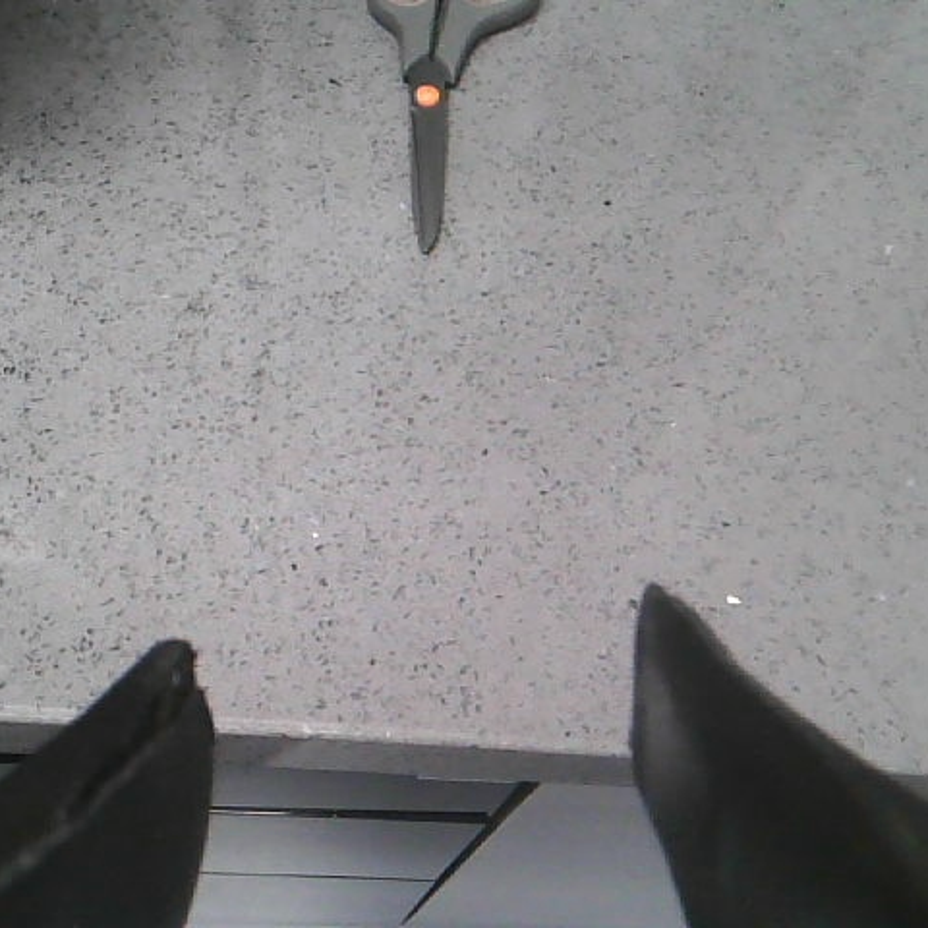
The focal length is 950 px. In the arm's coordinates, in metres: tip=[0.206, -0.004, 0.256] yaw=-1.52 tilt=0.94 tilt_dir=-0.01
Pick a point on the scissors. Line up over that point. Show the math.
Scissors: pixel (437, 33)
Going straight down, the gripper lands at: (386, 896)
Error right in the picture ~ 0.022 m
Error up in the picture ~ 0.340 m
Picture right, in the arm's axes = (cos(yaw), sin(yaw)) = (cos(-1.52), sin(-1.52)) = (0.051, -0.999)
Picture up, in the arm's axes = (-sin(yaw), cos(yaw)) = (0.999, 0.051)
Move = error right * picture right + error up * picture up = 0.022 * (0.051, -0.999) + 0.340 * (0.999, 0.051) = (0.341, -0.005) m
New position = tip + move = (0.206, -0.004) + (0.341, -0.005) = (0.547, -0.009) m
Distance to move = sqrt(0.341**2 + (-0.005)**2) = 0.341 m
Lined up to begin with (within 0.02 m)? 0.341 >= 0.02, so no
